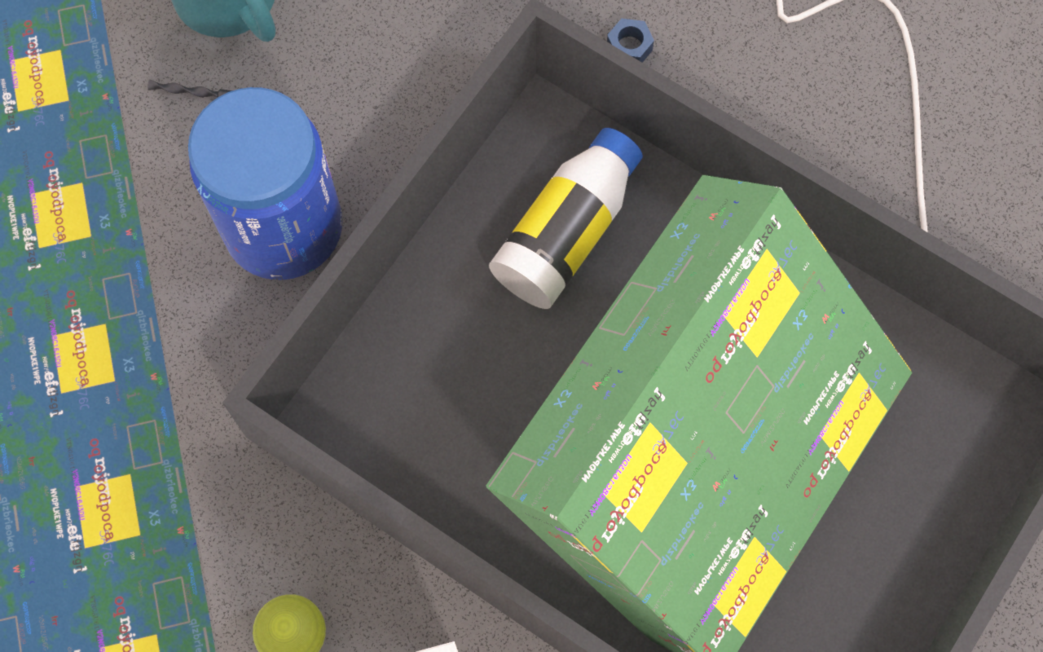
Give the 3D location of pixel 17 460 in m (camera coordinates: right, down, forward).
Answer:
(-0.599, 0.160, 1.862)

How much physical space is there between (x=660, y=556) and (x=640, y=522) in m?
0.026

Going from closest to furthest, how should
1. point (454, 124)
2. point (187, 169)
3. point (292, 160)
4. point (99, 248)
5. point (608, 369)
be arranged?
point (608, 369) → point (292, 160) → point (454, 124) → point (187, 169) → point (99, 248)

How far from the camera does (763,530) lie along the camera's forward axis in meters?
0.833

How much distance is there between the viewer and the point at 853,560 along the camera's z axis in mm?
891

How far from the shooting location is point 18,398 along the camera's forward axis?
1887 millimetres

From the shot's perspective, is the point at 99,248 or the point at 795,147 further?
the point at 99,248

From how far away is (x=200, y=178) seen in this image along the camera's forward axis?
33.07 inches

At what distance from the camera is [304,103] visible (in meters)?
0.988

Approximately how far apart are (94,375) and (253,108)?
3.682 ft

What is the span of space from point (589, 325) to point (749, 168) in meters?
0.132

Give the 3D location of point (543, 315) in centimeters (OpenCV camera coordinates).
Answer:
(1.3, -0.6, 93.9)

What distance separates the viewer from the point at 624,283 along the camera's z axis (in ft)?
3.100

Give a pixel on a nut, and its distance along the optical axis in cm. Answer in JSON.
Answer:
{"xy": [635, 32], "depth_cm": 99.4}

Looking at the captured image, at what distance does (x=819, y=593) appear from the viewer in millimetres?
885

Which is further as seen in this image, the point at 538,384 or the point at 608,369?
the point at 538,384

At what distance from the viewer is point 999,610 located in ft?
2.902

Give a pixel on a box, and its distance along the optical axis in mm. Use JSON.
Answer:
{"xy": [706, 420], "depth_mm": 790}

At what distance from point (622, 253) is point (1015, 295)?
0.230 metres
